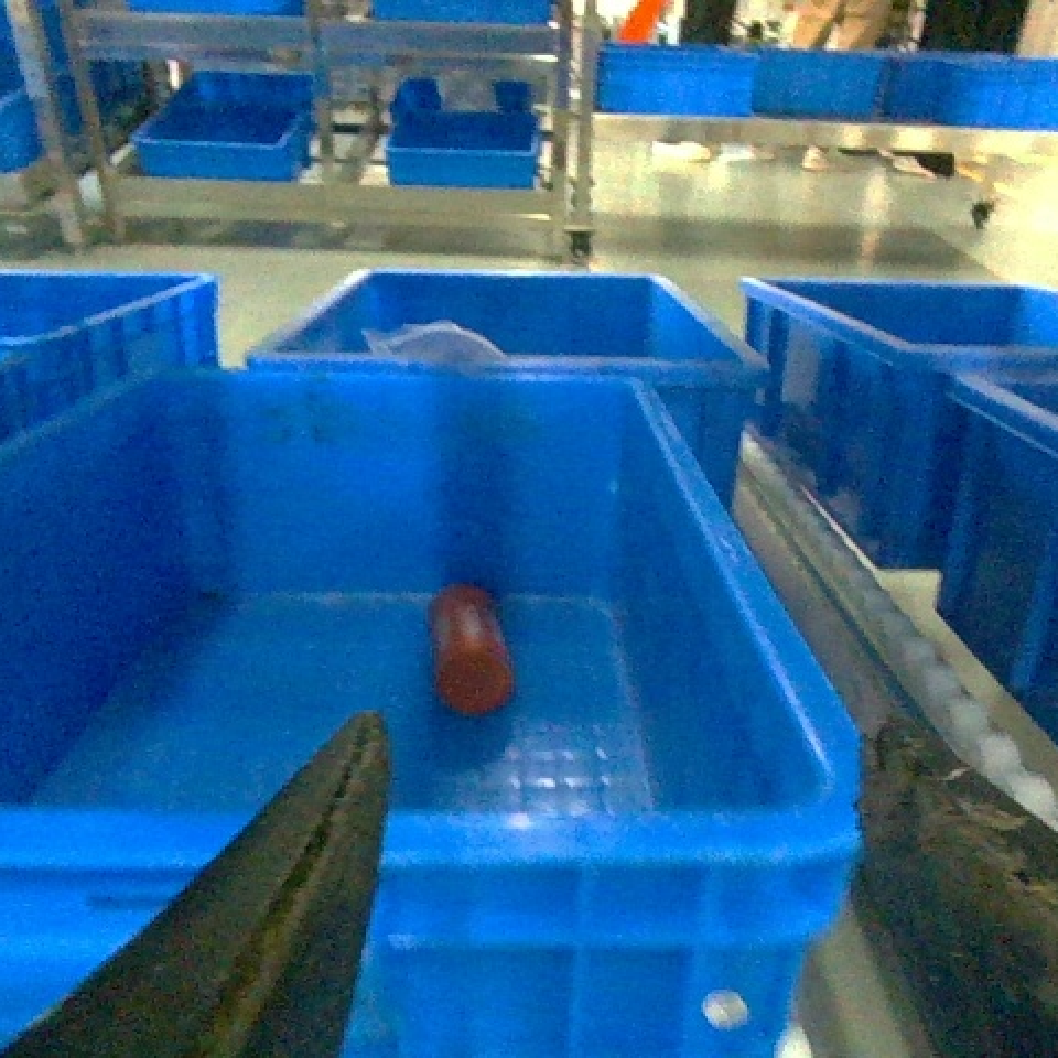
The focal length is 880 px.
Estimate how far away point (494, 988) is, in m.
0.197
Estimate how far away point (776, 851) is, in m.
0.177
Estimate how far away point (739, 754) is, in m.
0.271
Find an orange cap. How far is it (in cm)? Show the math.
Pixel: (470, 644)
Endpoints: (434, 652), (506, 646)
Apparent size = √((506 − 434)² + (652 − 646)²) = 72 px
Actual size ≈ 4.0 cm
Distance from the camera = focal length × actual size ÷ apparent size = 880 × 4.0 ÷ 72 = 48.9 cm
